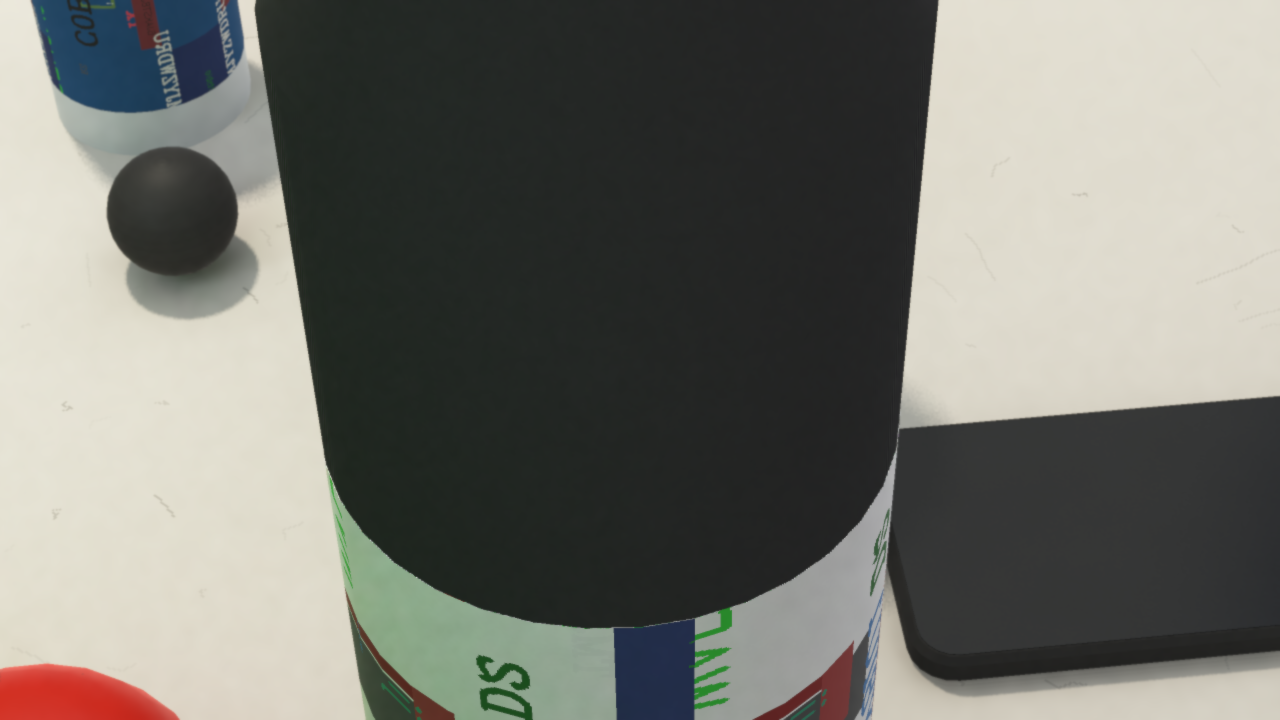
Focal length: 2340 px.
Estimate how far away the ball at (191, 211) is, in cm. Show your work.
Physical span ≈ 3.2 cm
Opposite edges: (107, 211), (237, 211)
Span in pixels = 237 - 107 = 130 px
Depth = focal length × physical span / span in pixels = 2340 × 3.2 / 130 = 57.6 cm
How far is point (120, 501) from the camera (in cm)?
55.2
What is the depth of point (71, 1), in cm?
60.7
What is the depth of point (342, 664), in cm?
51.7
